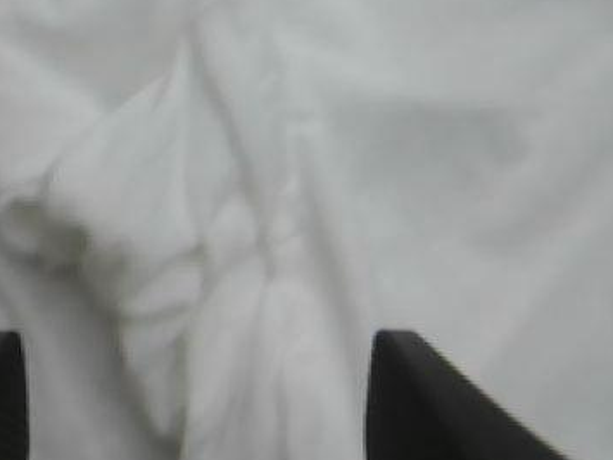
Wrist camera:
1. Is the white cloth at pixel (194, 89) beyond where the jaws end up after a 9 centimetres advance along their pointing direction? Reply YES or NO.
YES
